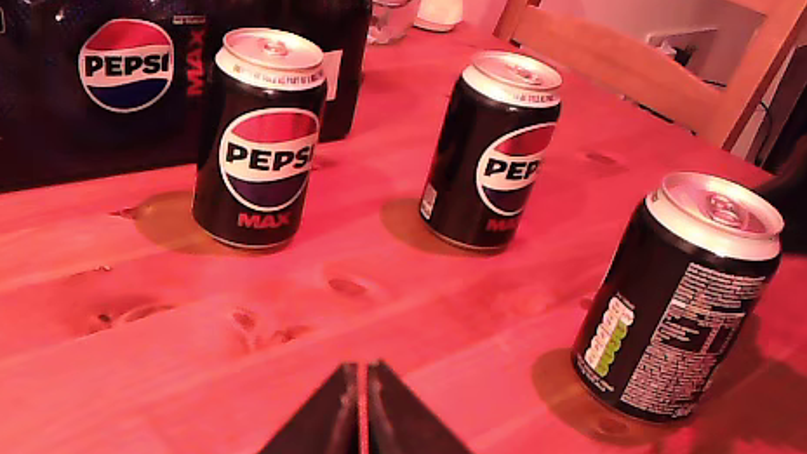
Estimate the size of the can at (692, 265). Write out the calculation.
Actual span ≈ 12.1 cm
Edges: (620, 409), (733, 184)
Apparent span = sqrt((733 - 620)^2 + (409 - 184)^2) = 252 px
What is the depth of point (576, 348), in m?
0.41
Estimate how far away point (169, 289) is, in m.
0.42
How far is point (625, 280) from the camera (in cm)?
36.9
